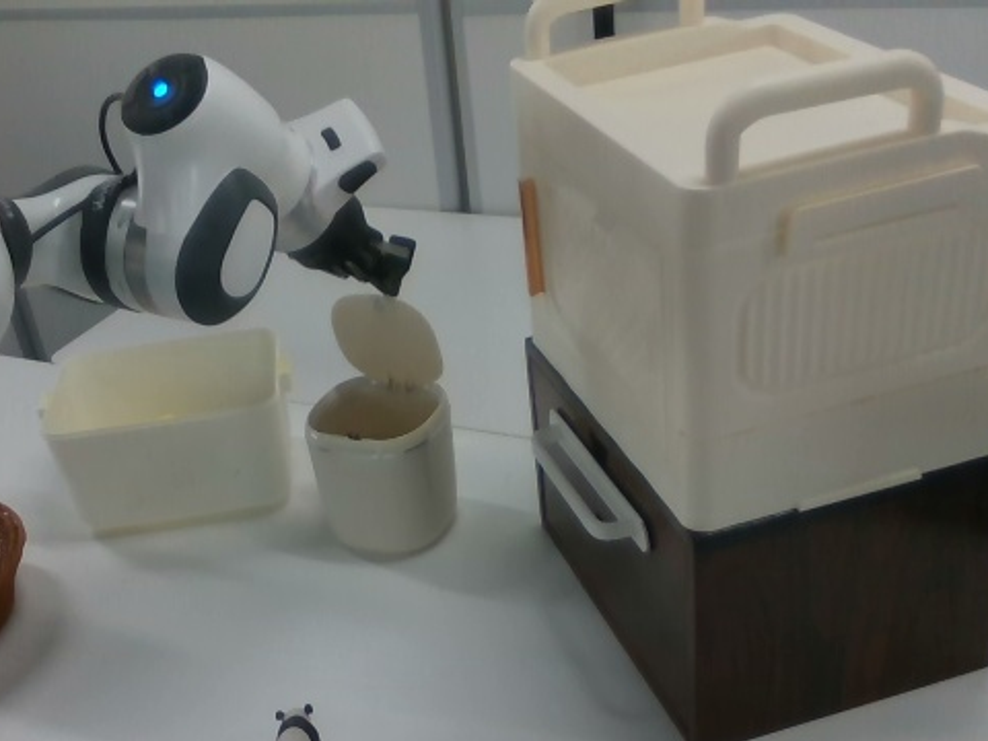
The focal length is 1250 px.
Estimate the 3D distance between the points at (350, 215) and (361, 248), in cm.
3.7
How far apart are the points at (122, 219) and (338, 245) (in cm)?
20.0
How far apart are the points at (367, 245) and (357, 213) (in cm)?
3.2
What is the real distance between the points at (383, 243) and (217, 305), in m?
0.219
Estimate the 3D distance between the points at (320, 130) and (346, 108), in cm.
2.8
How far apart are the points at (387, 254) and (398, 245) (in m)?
0.012
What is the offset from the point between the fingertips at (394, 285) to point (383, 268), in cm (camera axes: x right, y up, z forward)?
-0.8, 0.6, -5.5
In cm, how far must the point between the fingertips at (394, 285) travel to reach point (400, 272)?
8.6
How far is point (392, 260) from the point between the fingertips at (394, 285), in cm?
9.7
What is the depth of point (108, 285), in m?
0.906
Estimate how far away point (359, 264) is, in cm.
107.8
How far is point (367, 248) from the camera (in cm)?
105.2
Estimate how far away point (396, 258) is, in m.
1.070
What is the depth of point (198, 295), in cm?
87.6
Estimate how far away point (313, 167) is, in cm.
95.4
